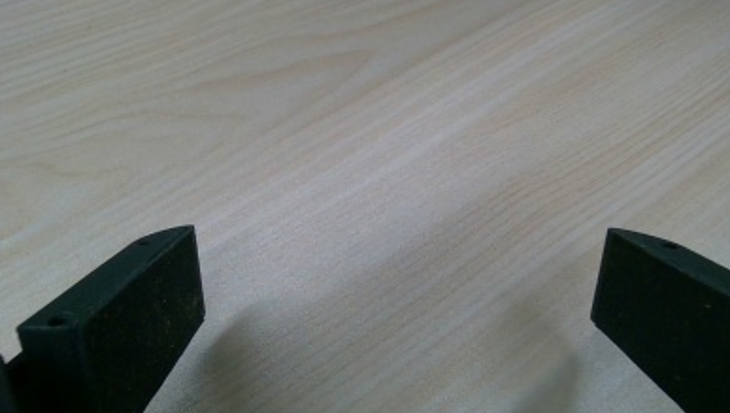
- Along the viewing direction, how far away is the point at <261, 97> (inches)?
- About 7.2 in from the camera.
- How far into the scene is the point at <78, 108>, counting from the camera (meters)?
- 0.175 m, roughly.
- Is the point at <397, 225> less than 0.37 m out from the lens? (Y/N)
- Y
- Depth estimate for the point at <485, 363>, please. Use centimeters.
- It's about 12.5 cm away.
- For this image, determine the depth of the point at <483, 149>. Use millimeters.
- Depth: 170 mm.
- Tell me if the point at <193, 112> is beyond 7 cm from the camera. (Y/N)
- Y
